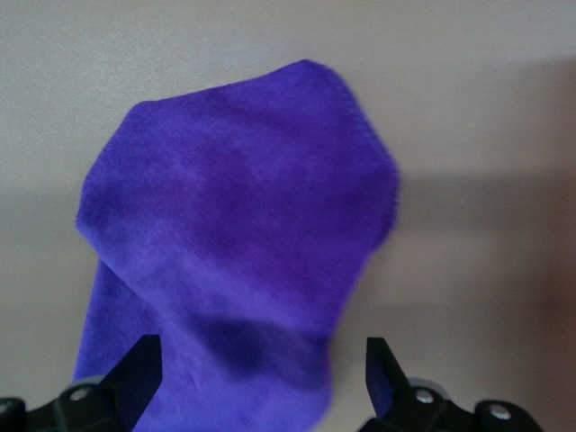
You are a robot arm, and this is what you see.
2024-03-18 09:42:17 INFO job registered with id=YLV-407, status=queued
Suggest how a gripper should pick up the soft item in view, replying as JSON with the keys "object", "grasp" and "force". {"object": "purple cloth", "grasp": "pinch a fold or a raised edge between the jaws", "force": "gentle but firm enough to stop it slipping"}
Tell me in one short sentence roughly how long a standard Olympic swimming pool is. A standard Olympic swimming pool is 50 metres long.
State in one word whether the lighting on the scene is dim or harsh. Dim
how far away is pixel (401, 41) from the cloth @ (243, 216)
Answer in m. Best guess: 0.110 m.
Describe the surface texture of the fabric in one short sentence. It looks soft and slightly fuzzy, like microfibre.
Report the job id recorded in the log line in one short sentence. The job id is YLV-407.
